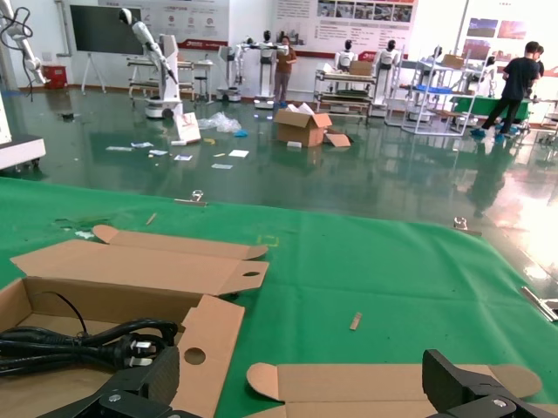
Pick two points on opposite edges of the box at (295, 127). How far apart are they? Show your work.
Real size ≈ 55.9 cm
Opposite edges: (277, 126), (323, 131)
Apparent size = √((323 − 277)² + (131 − 126)²) = 46 px
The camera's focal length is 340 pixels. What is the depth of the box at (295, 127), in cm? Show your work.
Depth = focal length × real size ÷ apparent size = 340 × 55.9 ÷ 46 = 413.2 cm
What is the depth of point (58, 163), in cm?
302.0
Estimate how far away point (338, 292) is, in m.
0.503
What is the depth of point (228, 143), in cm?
395.8
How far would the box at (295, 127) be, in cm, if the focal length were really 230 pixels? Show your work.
Depth = focal length × real size ÷ apparent size = 230 × 55.9 ÷ 46 = 279.5 cm
